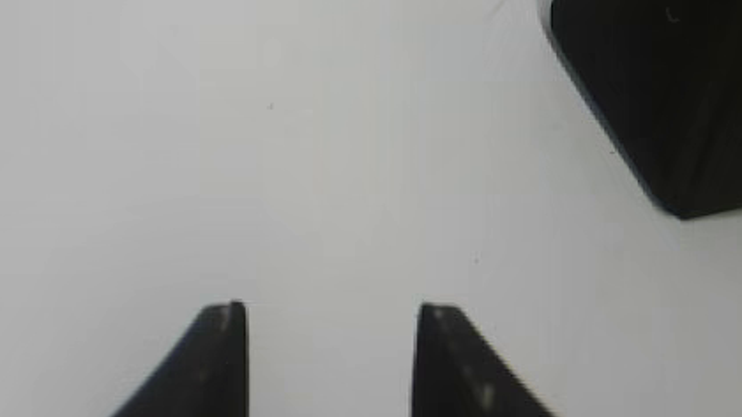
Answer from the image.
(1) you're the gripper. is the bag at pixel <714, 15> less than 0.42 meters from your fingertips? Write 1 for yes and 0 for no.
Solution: 1
